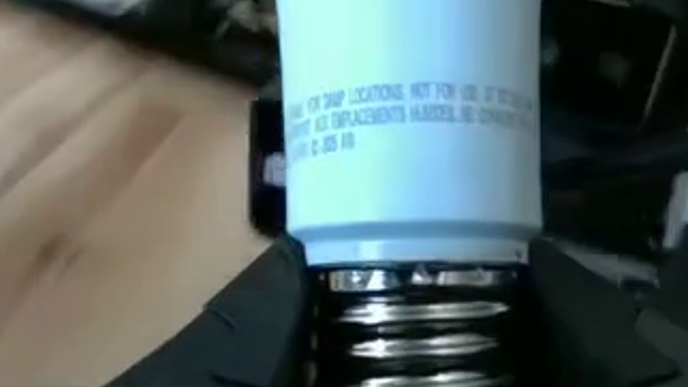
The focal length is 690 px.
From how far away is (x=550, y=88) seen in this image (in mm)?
200

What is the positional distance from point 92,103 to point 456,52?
37.8cm

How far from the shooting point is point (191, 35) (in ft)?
1.61

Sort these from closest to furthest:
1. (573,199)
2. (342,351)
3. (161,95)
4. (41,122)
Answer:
(342,351) → (573,199) → (41,122) → (161,95)

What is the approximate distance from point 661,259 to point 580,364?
0.358 ft

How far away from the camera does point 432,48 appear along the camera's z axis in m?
0.09

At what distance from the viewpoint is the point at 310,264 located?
8.8 cm

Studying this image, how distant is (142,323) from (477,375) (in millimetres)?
233

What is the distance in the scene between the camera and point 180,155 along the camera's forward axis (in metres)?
0.41

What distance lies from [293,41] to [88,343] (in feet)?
0.72

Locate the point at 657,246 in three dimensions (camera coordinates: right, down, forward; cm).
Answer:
(7.7, 1.3, 17.2)

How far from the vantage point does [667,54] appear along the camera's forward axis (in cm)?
18.3

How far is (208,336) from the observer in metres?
0.07

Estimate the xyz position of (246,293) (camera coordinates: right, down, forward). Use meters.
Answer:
(-0.011, 0.011, 0.078)

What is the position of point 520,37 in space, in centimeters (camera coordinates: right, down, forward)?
(2.3, -2.1, 9.0)

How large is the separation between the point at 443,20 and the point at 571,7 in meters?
0.12

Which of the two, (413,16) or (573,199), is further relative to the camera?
(573,199)

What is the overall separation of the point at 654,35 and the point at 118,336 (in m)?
0.22

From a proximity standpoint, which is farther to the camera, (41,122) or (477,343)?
(41,122)

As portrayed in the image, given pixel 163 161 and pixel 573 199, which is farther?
pixel 163 161

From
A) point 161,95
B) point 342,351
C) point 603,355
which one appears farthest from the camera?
point 161,95

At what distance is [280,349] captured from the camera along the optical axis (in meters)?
0.07

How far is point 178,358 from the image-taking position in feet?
0.21
